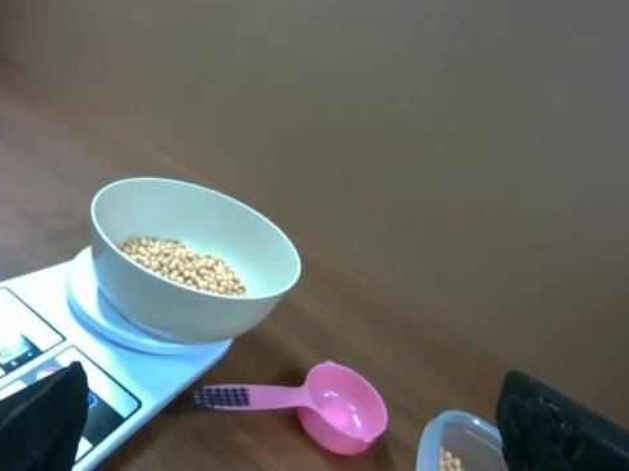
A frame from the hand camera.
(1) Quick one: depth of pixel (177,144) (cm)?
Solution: 71.8 centimeters
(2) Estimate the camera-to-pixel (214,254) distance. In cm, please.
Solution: 41.1 centimeters
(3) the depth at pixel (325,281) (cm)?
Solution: 58.1 centimeters
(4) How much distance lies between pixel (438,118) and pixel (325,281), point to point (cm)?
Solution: 26.2 centimeters
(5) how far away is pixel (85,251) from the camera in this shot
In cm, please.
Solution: 33.8 centimeters
